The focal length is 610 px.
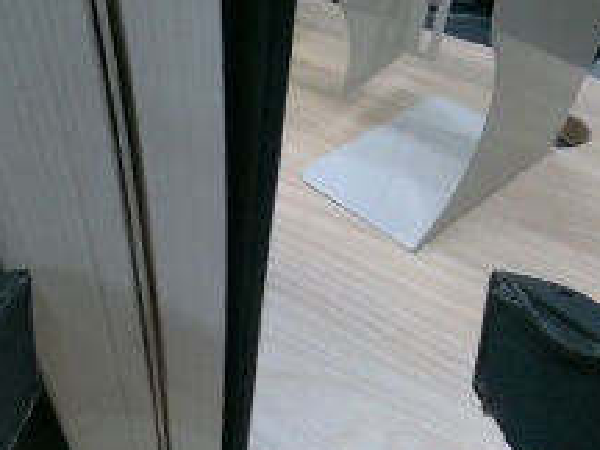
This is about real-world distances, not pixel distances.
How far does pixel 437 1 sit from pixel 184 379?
35.7 centimetres

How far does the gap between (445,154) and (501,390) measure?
0.297 meters

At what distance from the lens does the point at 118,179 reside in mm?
87

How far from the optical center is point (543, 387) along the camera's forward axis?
0.085 metres

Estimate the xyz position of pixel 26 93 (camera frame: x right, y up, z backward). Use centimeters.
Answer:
(-3.5, 1.7, -7.5)

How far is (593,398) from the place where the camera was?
77mm

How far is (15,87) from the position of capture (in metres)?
0.074

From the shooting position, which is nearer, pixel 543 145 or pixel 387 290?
pixel 387 290

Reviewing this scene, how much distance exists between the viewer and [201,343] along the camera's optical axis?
0.117 meters

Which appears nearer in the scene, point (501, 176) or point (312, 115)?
point (501, 176)

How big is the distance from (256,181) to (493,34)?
180 mm

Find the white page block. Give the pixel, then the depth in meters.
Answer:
(156, 209), 0.091 meters

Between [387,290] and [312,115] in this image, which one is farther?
[312,115]

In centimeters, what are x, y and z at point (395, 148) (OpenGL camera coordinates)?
(5.5, 4.5, -38.0)

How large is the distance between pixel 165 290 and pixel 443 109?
13.63 inches

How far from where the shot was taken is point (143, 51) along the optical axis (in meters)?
0.076

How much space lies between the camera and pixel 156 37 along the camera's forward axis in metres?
0.076

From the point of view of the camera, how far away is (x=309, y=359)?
10.18 inches
